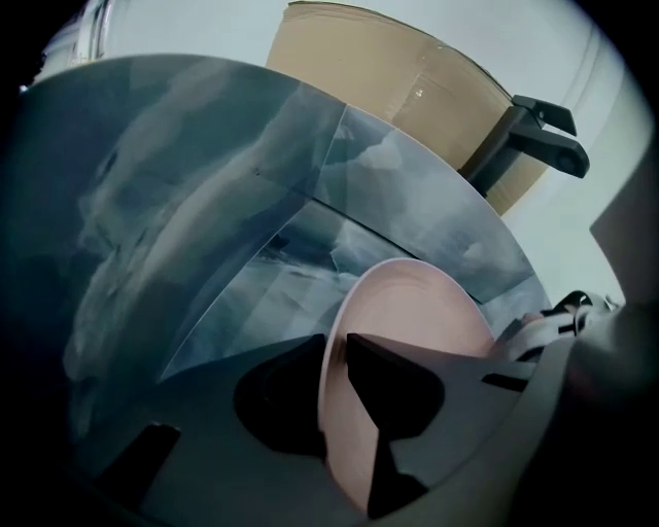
Of pixel column 228, row 300 and pixel column 441, row 172, nearest the camera position is pixel column 228, row 300.
The z-distance from the camera to pixel column 314, row 200 is 22 centimeters.
distance from pixel column 399, row 309 to pixel column 348, row 171 is roughly 17 centimeters
From the viewpoint of this photo, pixel column 337, row 285 is 14 centimeters away.
